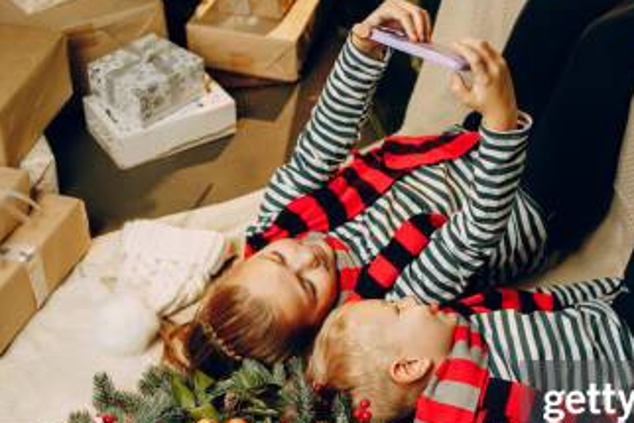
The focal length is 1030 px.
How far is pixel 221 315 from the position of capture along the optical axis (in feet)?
4.87

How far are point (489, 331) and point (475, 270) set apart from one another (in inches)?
3.7

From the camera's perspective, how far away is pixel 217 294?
150cm

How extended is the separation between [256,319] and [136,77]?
78cm

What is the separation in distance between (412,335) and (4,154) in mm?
877

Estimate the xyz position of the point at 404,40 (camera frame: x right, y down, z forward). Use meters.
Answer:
(0.13, -0.25, 1.55)

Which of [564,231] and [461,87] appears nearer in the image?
[461,87]

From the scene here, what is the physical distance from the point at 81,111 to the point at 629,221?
1.19 m

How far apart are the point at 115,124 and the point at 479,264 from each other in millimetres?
906

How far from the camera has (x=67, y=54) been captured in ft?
7.21

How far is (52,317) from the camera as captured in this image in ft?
5.76

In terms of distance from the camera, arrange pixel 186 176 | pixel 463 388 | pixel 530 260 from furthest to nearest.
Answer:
pixel 186 176
pixel 530 260
pixel 463 388

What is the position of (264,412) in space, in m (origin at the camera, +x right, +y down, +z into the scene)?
(-0.07, 0.29, 1.46)

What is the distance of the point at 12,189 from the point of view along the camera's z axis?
1756 mm

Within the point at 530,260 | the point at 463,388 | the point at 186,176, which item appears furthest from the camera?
the point at 186,176

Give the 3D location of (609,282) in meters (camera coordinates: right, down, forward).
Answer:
(0.48, 0.11, 1.65)

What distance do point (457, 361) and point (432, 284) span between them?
0.15m

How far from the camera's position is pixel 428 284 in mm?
1555

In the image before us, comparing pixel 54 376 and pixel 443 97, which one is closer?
pixel 54 376

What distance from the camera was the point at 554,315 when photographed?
5.02 feet

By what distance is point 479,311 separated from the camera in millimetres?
1558

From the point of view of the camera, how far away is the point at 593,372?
1457 mm

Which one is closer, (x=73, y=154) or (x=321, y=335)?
(x=321, y=335)
